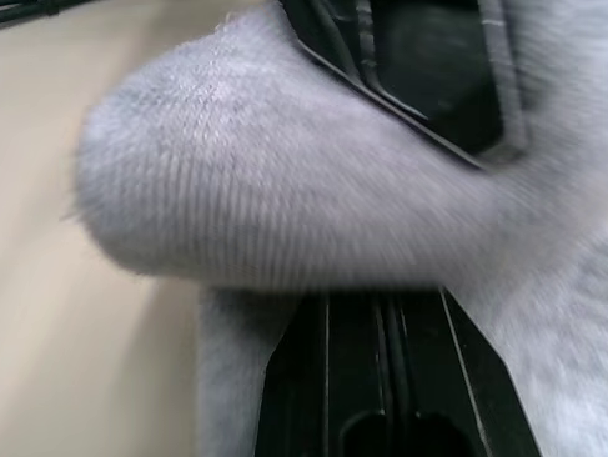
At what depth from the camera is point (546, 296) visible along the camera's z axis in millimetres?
91

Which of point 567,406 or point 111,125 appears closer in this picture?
point 111,125

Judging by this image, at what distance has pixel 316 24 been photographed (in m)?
0.061

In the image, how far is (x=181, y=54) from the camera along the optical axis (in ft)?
0.219

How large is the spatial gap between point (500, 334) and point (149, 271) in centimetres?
6.2

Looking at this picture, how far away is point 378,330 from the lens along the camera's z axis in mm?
62

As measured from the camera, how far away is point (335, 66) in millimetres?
62

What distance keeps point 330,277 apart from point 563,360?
0.052 meters

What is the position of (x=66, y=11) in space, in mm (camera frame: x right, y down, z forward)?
(-105, -96, 217)

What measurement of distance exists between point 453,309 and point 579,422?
0.037 m

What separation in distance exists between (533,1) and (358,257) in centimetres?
3.5

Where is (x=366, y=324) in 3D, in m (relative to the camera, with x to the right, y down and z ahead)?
(0.008, 0.012, 0.063)

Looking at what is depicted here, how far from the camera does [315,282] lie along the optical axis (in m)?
0.064

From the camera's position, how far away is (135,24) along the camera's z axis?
0.659 feet

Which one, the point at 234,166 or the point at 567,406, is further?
the point at 567,406

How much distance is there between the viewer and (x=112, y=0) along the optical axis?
0.218 m

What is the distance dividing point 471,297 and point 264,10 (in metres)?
0.062

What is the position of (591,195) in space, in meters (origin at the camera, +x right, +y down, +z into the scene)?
(0.034, -0.004, 0.054)

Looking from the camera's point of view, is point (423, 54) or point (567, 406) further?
point (567, 406)

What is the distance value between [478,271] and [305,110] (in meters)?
0.031

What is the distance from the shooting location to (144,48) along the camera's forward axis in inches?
7.44
